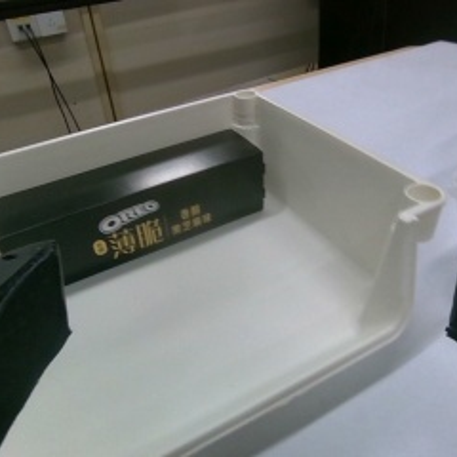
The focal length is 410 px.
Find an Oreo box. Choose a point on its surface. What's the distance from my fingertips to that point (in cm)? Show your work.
Where the fingertips would meet: pixel (250, 256), depth ≈ 11.4 cm
Oreo box: pixel (120, 210), depth ≈ 27.0 cm
Ahead = object depth - fingertip depth = 27.0 - 11.4 = 15.6 cm
Right of the fingertips ≈ -7.1 cm
Down from the fingertips ≈ -2.0 cm
Straight-line distance = √(ahead² + right² + down²) = √(15.6² + (-7.1)² + (-2.0)²) = 17.3 cm
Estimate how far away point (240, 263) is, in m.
0.288
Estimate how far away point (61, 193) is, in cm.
27.8
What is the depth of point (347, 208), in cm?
26.3
